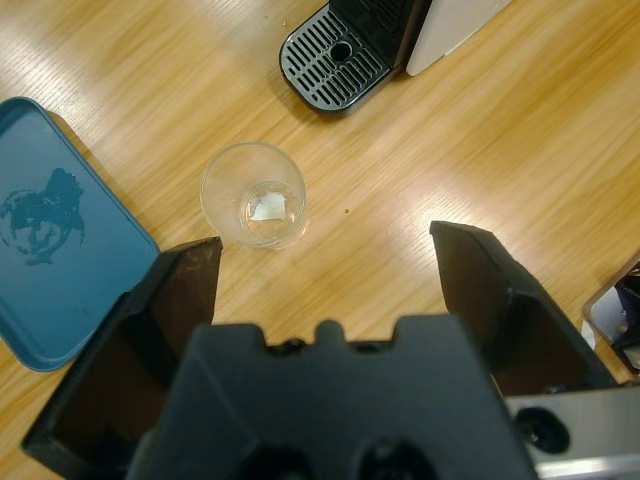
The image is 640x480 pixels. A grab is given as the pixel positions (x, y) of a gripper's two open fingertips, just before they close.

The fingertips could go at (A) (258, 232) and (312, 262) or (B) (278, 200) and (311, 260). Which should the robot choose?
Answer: A

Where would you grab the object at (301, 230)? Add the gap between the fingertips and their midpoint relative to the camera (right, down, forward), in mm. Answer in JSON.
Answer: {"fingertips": [[277, 225], [309, 244]], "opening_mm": 34, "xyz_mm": [-30, -22, 270]}

